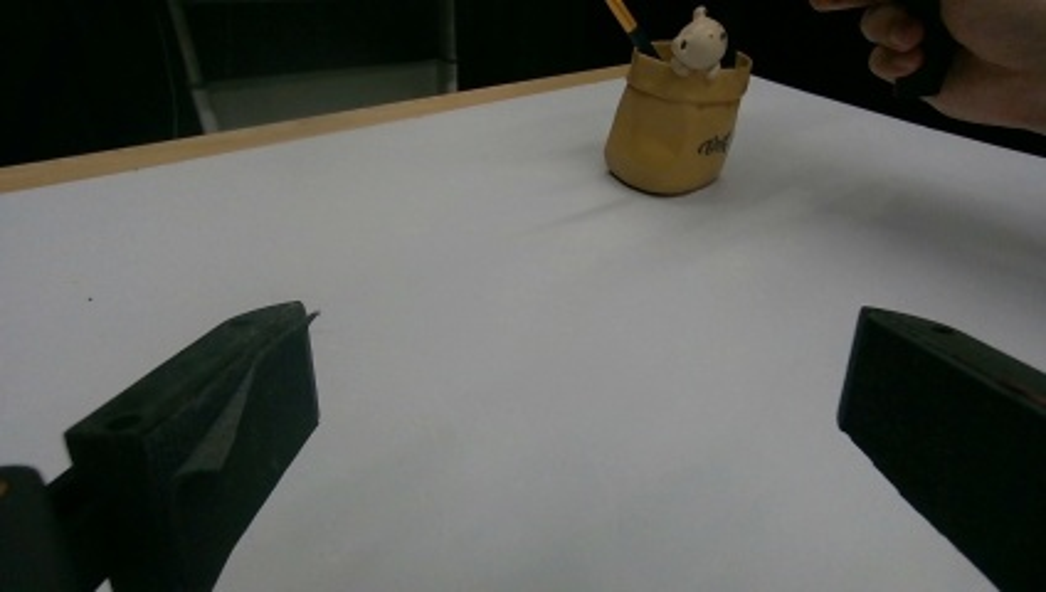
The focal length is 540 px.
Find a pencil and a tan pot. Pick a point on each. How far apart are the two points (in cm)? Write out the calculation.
Pencil: pixel (640, 35), depth: about 31.3 cm
Tan pot: pixel (669, 139), depth: about 32.1 cm
Difference across the image: about 6.2 cm
Depth difference = 32.1 - 31.3 = 0.8 cm
Distance = sqrt(difference across the image^2 + depth difference^2) = sqrt(6.2^2 + 0.8^2) = 6.3 cm
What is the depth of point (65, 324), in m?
0.220
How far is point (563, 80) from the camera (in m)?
0.606
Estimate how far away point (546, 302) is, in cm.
25.2
